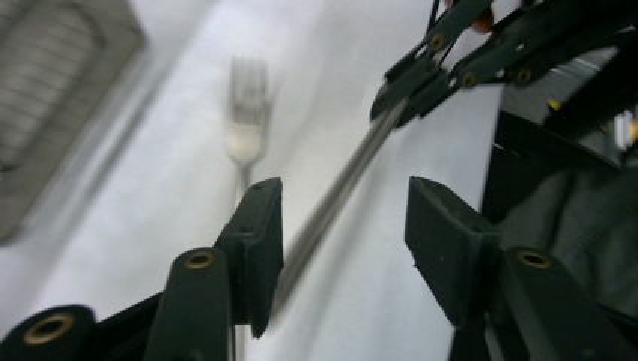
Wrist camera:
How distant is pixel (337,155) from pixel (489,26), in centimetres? 10.7
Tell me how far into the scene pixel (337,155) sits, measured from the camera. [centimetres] 21.2
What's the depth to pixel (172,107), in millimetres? 203
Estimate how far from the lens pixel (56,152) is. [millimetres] 172
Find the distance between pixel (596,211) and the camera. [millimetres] 277
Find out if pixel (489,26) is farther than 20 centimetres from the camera No
